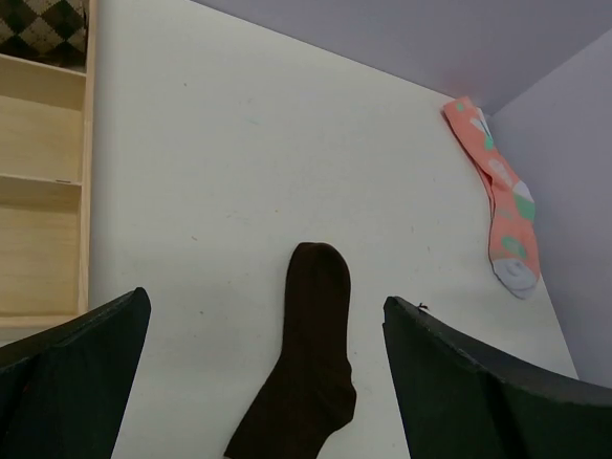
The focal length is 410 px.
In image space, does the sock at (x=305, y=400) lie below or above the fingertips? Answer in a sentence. In the image, the sock at (x=305, y=400) is below the fingertips.
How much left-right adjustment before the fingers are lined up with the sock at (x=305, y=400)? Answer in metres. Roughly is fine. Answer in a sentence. The lateral shift required before the jaws line up with the sock at (x=305, y=400) is 0.03 meters right.
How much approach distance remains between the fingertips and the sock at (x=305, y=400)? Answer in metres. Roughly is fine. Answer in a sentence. The sock at (x=305, y=400) lies ahead of the gripper tips, along the gripper axis, by 0.06 meters.
